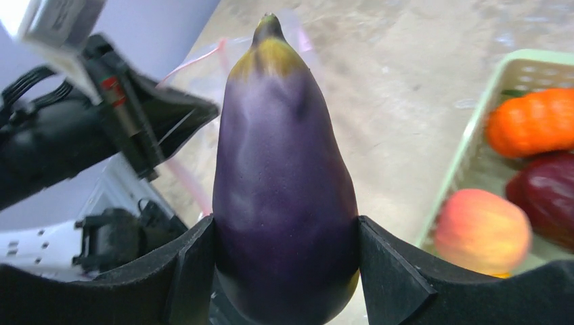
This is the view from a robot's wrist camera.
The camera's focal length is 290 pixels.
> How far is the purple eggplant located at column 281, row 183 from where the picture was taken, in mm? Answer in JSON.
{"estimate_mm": 103}
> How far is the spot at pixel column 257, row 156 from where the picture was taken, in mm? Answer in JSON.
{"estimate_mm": 104}
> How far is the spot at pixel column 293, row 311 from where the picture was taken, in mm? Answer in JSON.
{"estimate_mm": 107}
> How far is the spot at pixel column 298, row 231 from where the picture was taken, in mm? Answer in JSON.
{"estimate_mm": 102}
